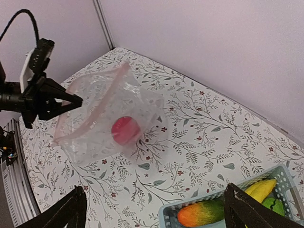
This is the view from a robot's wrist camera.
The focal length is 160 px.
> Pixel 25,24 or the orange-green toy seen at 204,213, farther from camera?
It's pixel 25,24.
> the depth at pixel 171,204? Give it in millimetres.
Its depth is about 268 mm.
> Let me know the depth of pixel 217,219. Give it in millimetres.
I'd estimate 260 mm.
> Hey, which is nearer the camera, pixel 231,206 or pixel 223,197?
It's pixel 231,206.
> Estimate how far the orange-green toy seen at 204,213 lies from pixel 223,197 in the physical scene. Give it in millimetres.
It comes to 65 mm.
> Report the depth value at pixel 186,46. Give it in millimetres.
Maybe 529 mm.
